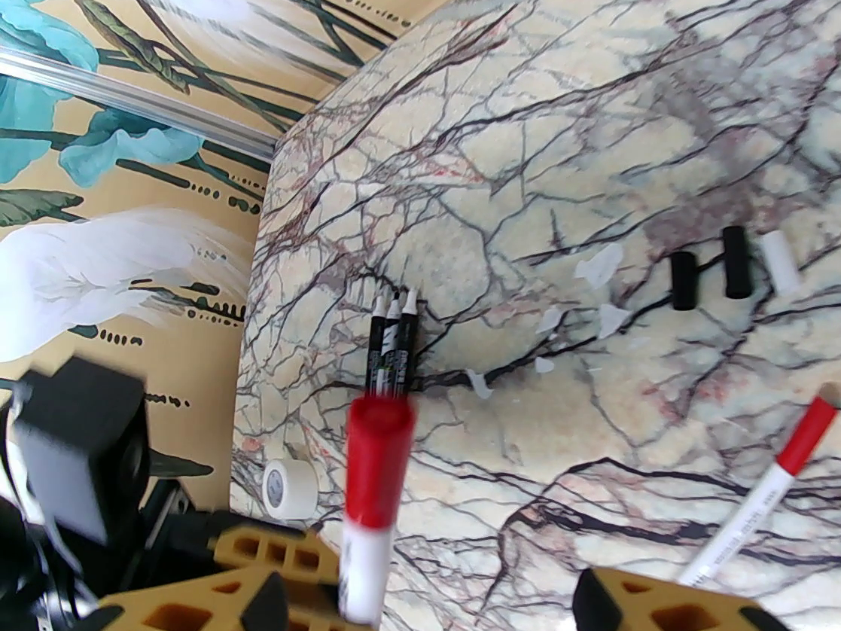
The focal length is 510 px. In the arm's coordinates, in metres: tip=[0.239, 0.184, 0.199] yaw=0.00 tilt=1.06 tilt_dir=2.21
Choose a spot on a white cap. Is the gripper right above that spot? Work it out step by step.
White cap: at (779, 262)
Going straight down, the gripper lands at: (721, 477)
Gap right in the picture ≈ 0.049 m
Gap up in the picture ≈ 0.103 m
Picture right, in the arm's axes = (cos(yaw), sin(yaw)) = (cos(0.00), sin(0.00)) = (1.000, 0.000)
Picture up, in the arm's axes = (-sin(yaw), cos(yaw)) = (0.000, 1.000)
Move = gap right * picture right + gap up * picture up = 0.049 * (1.000, 0.000) + 0.103 * (0.000, 1.000) = (0.049, 0.103) m
New position = tip + move = (0.239, 0.184) + (0.049, 0.103) = (0.288, 0.287) m
Distance to move = sqrt(0.049^2 + 0.103^2) = 0.114 m
Lined up (within 0.02 m)? 0.114 >= 0.02, so no
